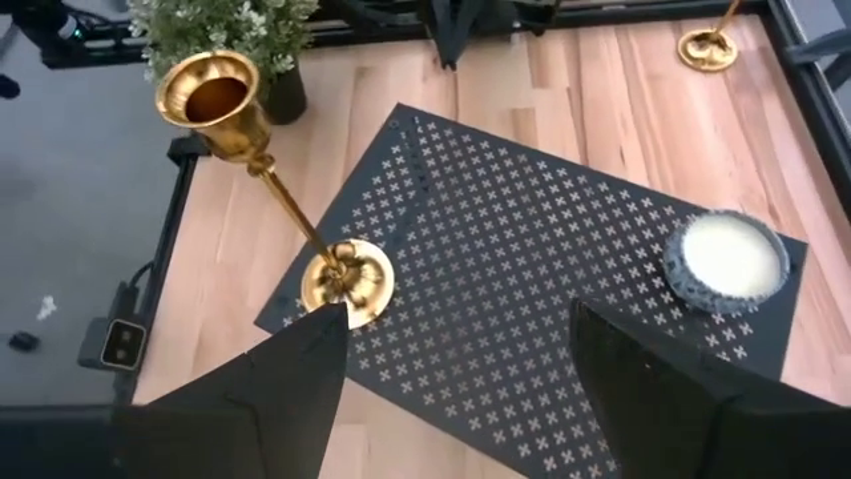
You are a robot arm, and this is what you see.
left or right of the gripper, the patterned bowl seen at (725, 261)?
A. right B. left
A
From where this photo was taken, how far away is the patterned bowl seen at (725, 261)?
A. 54 centimeters B. 26 centimeters
B
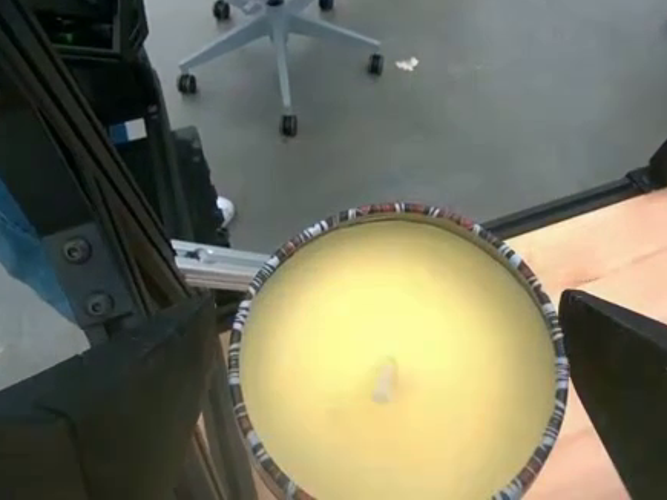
From where this photo was taken, how far away is the candle?
A. 6 centimeters B. 9 centimeters
B
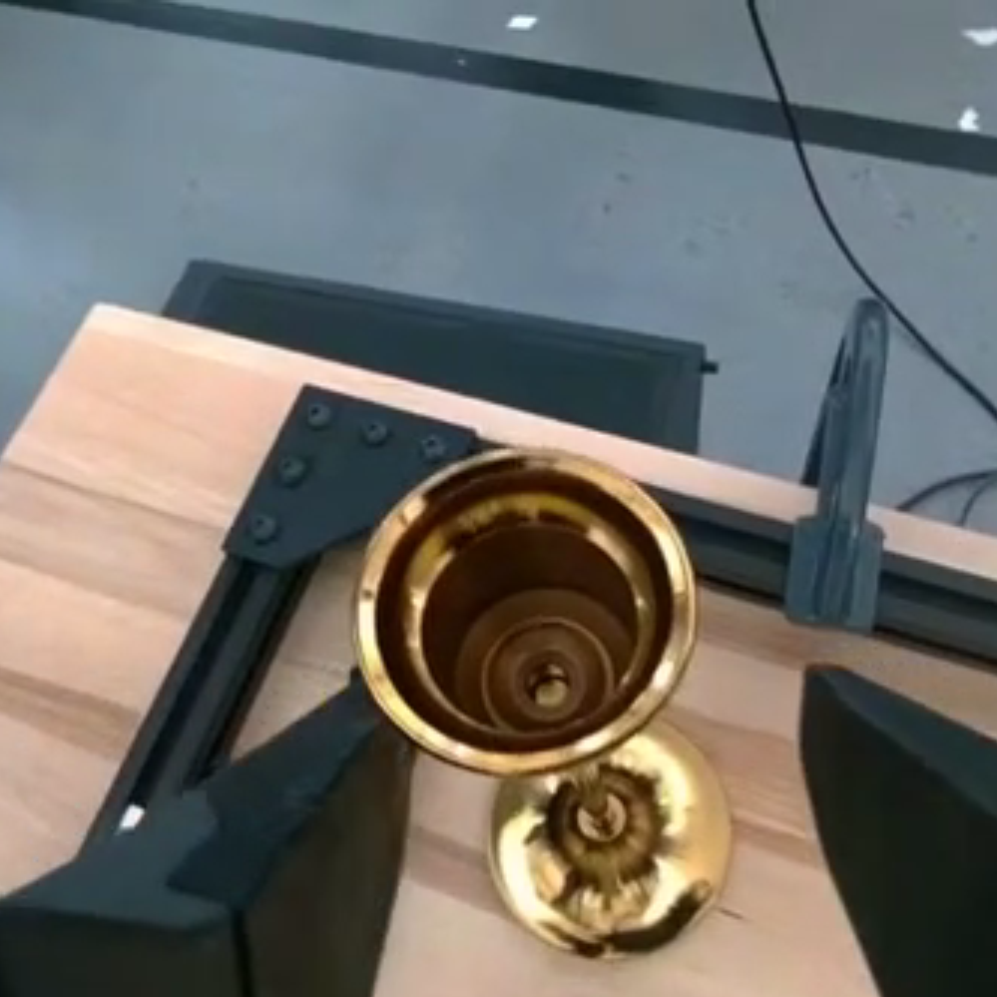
From where this photo was taken, how far away is the black corner bracket seen at (345, 465)?
A. 52 centimeters B. 154 centimeters C. 30 centimeters D. 89 centimeters
C
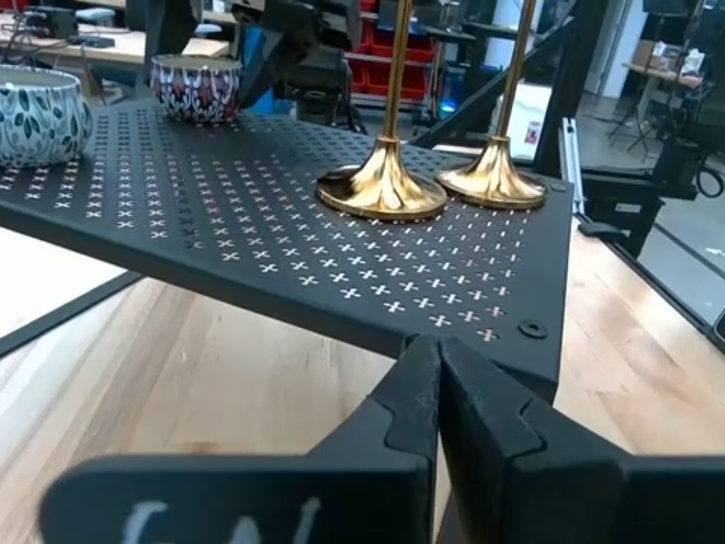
From where this photo was taken, how far away is the blue-and-white leaf-patterned bowl candle?
A. 13 centimeters B. 21 centimeters
B
